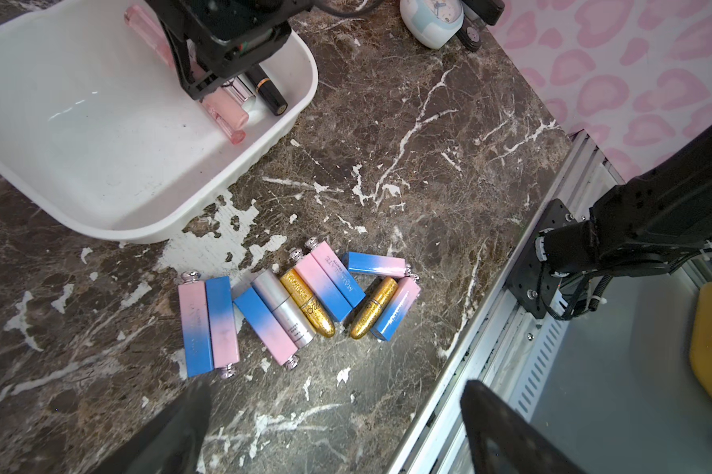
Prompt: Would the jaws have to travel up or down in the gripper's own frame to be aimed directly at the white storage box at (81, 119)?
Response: Up

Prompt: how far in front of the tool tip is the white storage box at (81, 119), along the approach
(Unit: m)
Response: About 0.197 m

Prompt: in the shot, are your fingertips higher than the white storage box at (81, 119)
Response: No

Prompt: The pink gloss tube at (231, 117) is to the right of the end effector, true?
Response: No

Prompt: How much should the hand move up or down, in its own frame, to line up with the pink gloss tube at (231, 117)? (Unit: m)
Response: Up: 0.068 m

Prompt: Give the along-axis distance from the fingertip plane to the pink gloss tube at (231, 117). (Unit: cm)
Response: About 23.6 cm

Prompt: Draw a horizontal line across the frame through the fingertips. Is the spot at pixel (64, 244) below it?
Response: No

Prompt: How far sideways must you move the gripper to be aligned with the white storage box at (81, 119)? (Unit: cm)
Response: Left: 22.6 cm

